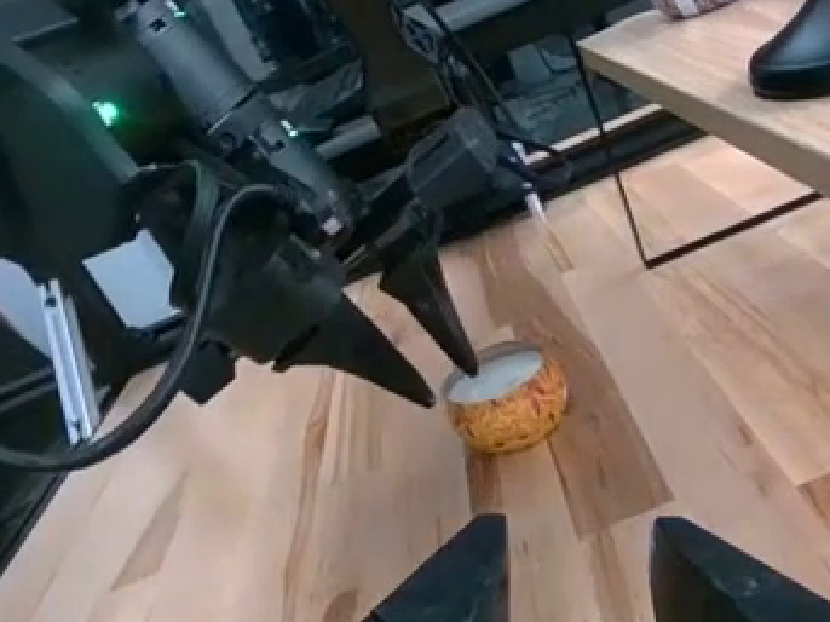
Euclidean distance to the patterned candle bowl at (506, 405) from fingertips: 28 centimetres.
